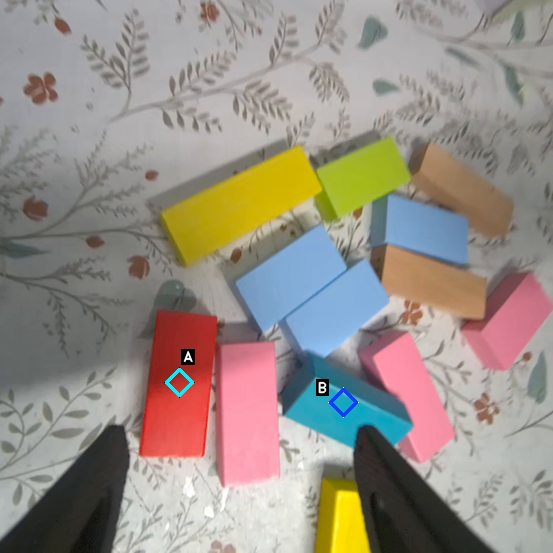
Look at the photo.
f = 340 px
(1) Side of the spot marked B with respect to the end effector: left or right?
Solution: Right.
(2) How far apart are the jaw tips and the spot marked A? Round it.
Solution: Approx. 3 inches.
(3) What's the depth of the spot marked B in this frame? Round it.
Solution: Approx. 7 inches.
